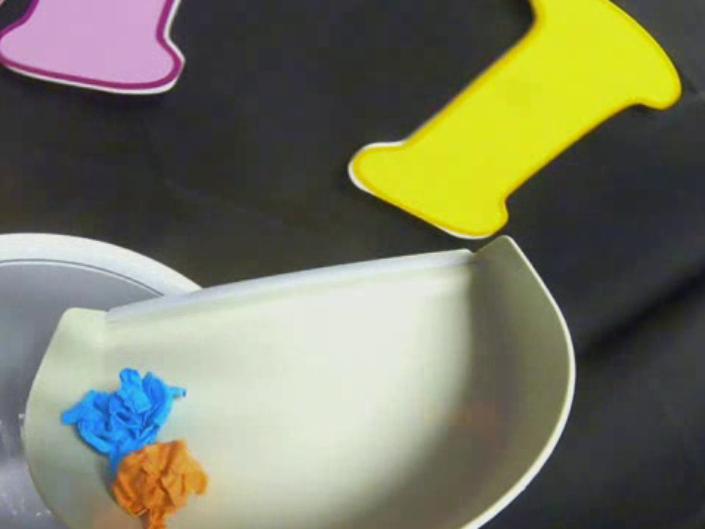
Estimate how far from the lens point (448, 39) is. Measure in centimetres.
28.9
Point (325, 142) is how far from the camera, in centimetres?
35.2
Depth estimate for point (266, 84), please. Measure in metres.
0.316
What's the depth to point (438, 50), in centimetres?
29.7
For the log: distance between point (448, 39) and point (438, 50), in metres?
0.013
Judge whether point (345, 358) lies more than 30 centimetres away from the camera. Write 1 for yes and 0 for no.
0
